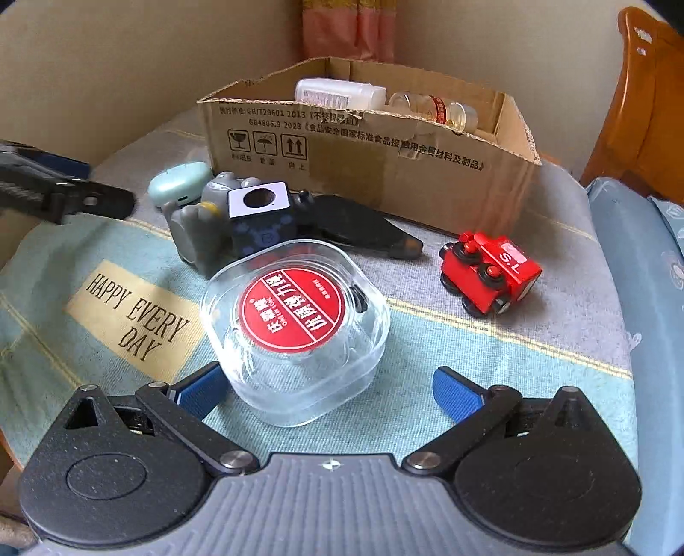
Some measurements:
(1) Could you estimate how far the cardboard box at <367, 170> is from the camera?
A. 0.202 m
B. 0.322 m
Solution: A
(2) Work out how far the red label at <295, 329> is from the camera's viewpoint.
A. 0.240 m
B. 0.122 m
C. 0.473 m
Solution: B
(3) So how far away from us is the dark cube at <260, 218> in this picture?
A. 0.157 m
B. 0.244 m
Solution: A
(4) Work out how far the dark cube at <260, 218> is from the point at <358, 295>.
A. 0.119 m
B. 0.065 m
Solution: B
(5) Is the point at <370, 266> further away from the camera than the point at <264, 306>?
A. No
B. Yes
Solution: B
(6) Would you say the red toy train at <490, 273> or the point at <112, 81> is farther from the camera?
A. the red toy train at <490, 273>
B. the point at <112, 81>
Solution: B
